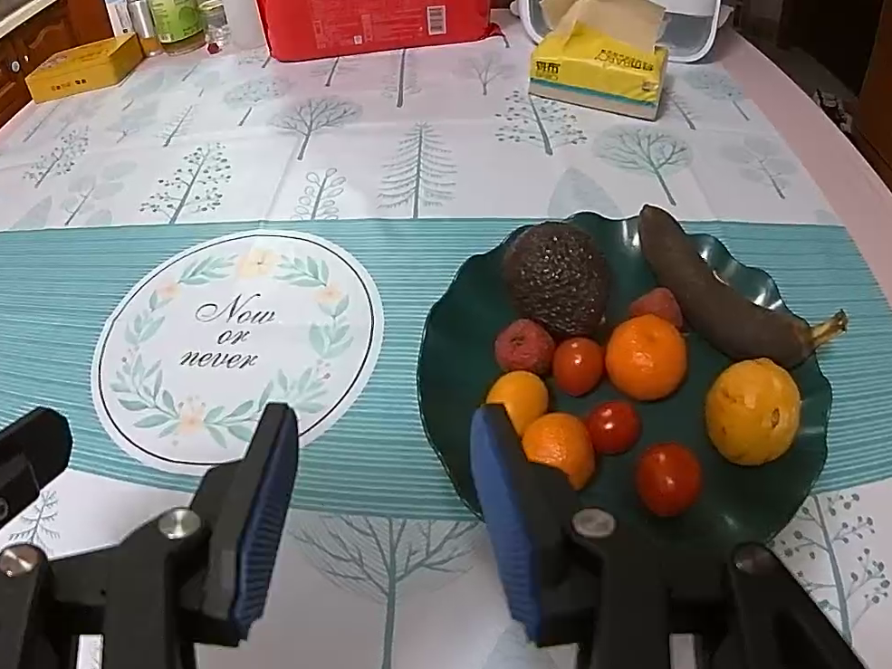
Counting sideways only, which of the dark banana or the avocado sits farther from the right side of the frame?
The avocado.
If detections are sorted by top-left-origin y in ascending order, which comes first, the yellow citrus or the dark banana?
The dark banana.
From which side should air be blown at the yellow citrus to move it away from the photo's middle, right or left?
Left.
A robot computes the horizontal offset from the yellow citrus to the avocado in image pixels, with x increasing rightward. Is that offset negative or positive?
Negative.
